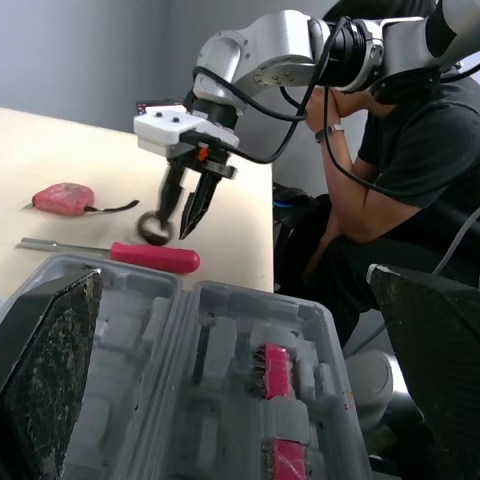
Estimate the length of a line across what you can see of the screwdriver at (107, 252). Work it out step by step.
True size ~ 17.9 cm
Edges: (20, 242), (199, 263)
Apparent size = sqrt((199 - 20)**2 + (263 - 242)**2) = 180 px
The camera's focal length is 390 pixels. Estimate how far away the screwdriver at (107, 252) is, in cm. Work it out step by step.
Distance from the camera = focal length * true size / apparent size = 390 * 17.9 / 180 = 38.8 cm
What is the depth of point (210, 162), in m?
0.35
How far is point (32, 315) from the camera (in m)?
0.07
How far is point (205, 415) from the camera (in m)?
0.24
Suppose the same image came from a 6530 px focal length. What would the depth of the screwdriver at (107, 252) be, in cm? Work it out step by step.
Distance from the camera = focal length * true size / apparent size = 6530 * 17.9 / 180 = 649.4 cm
